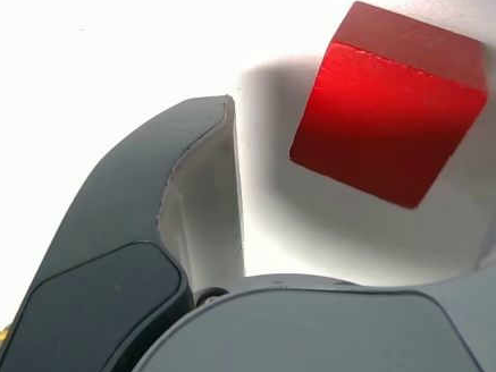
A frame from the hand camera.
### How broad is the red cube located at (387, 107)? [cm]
Somewhere near 3.9 centimetres.

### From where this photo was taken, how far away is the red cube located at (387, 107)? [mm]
114 millimetres from the camera.

